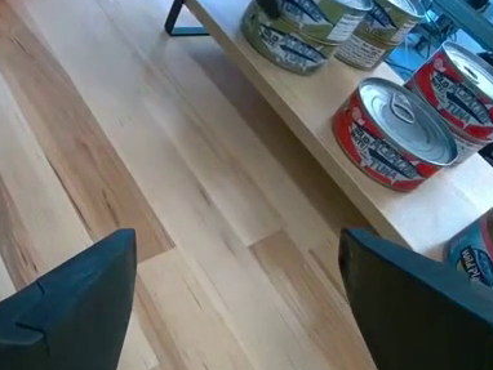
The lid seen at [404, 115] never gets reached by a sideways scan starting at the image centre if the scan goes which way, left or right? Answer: left
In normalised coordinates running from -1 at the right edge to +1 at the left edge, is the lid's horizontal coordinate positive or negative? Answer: negative
